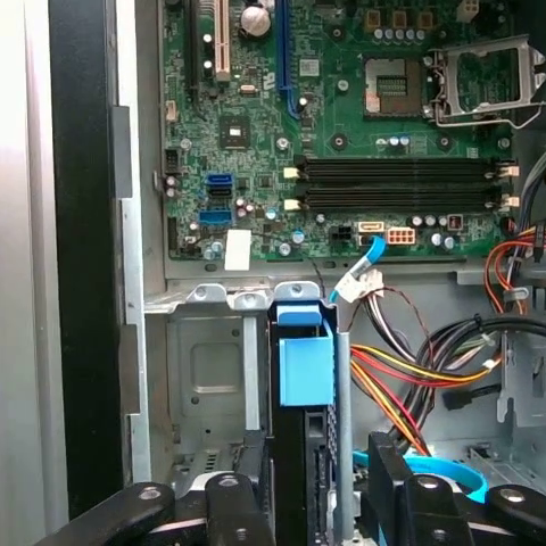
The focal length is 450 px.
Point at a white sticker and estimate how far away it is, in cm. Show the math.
Pixel: (239, 238)
Endpoints: (237, 230), (237, 270)
Size in pixels = 270 - 230 = 40 px
Actual size: about 2.3 cm
Depth = focal length * actual size / size in pixels = 450 * 2.3 / 40 = 25.9 cm
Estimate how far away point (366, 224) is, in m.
0.31
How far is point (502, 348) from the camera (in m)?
0.28
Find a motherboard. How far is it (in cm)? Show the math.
Pixel: (315, 137)
Endpoints: (164, 130), (510, 130)
Size in pixels = 510 - 164 = 346 px
Actual size: about 24.3 cm
Depth = focal length * actual size / size in pixels = 450 * 24.3 / 346 = 31.6 cm
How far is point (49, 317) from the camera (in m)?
0.32
